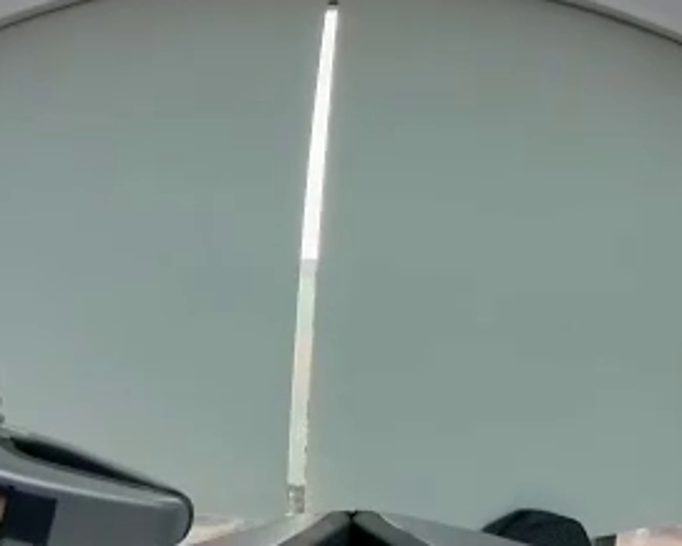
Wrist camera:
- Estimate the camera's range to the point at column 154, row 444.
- Roughly 0.820 m
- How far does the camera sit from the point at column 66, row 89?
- Roughly 1.124 m
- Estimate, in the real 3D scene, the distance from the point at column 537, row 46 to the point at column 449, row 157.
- Roughly 0.626 m
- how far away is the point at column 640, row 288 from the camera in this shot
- Roughly 0.935 m
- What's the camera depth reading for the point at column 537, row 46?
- Roughly 1.166 m
